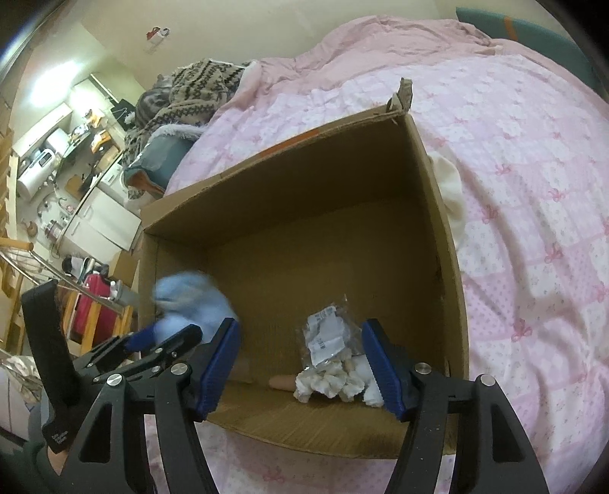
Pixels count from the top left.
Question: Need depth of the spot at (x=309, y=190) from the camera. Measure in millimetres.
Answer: Roughly 187 millimetres from the viewpoint.

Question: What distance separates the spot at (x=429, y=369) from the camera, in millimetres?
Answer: That's 72 millimetres.

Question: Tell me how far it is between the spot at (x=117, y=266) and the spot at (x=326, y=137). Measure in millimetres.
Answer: I'd say 2297 millimetres.

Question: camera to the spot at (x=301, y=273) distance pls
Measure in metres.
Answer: It's about 0.234 metres away.

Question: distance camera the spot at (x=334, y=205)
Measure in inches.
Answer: Maybe 8.5 inches.

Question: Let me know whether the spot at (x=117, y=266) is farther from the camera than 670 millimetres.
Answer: Yes.

